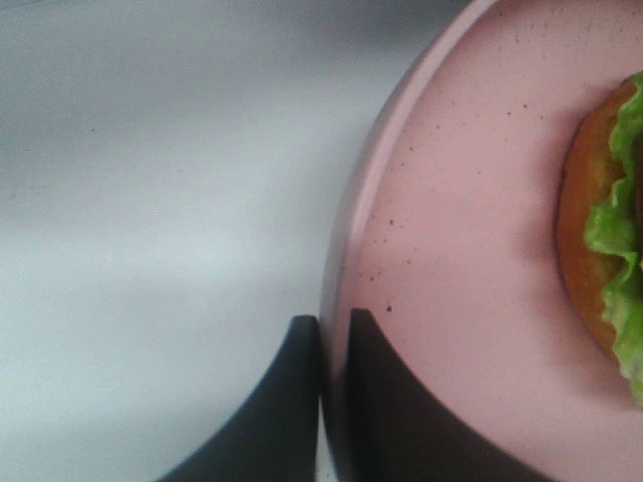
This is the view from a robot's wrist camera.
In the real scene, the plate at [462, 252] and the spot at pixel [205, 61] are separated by 142 mm, point to point.
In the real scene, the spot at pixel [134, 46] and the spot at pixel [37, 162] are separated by 59 mm, point to point.
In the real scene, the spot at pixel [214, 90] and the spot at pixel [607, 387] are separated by 185 mm, point to point.
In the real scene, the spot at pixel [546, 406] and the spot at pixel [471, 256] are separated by 53 mm, point to point.
